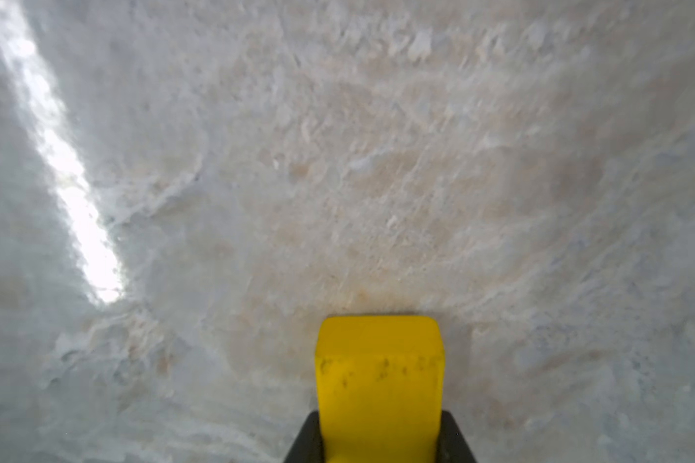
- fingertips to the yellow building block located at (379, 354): 0.1 inches to the left, 1.3 inches up, 0.2 inches back
